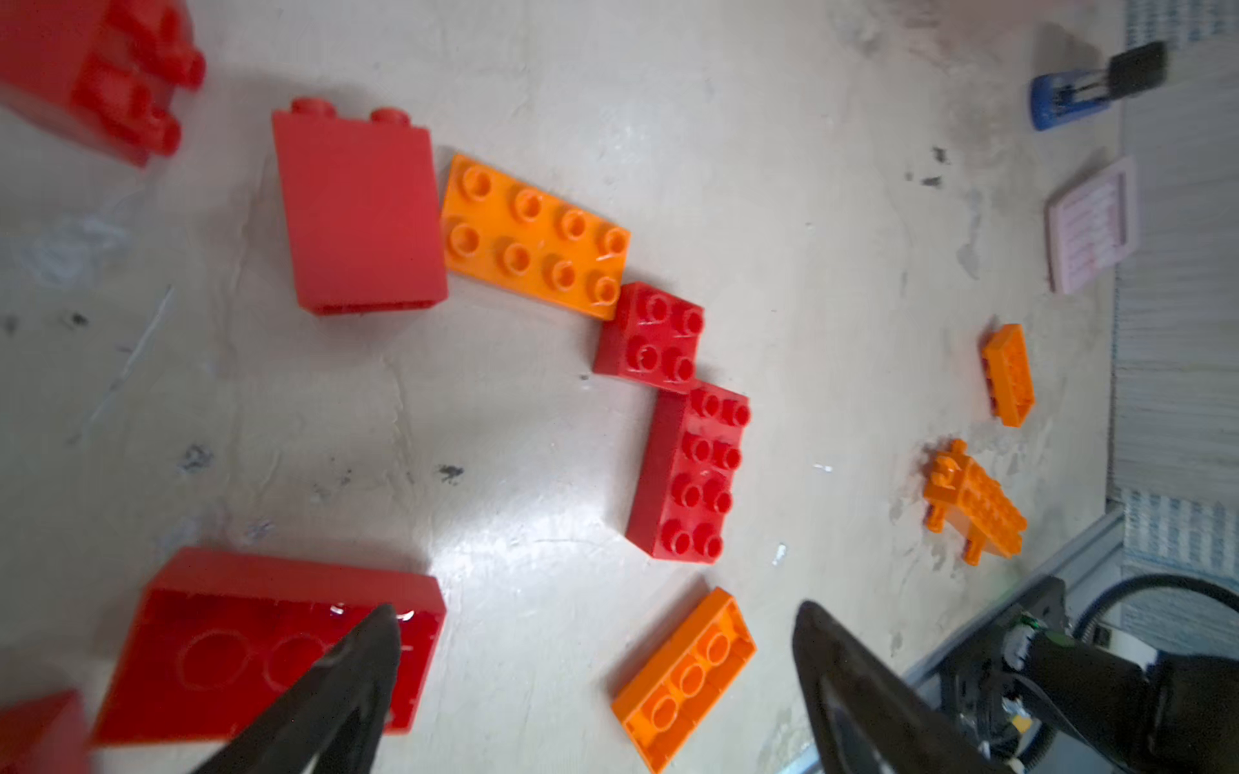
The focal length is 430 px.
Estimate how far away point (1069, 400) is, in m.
0.40
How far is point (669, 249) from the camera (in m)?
0.18
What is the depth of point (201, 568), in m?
0.10
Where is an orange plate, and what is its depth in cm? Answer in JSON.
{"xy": [536, 237], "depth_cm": 14.1}
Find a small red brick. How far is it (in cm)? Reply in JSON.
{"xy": [650, 336], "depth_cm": 15.3}
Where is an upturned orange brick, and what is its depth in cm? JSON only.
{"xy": [684, 676], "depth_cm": 17.7}
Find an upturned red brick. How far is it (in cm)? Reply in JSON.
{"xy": [268, 644], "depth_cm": 10.2}
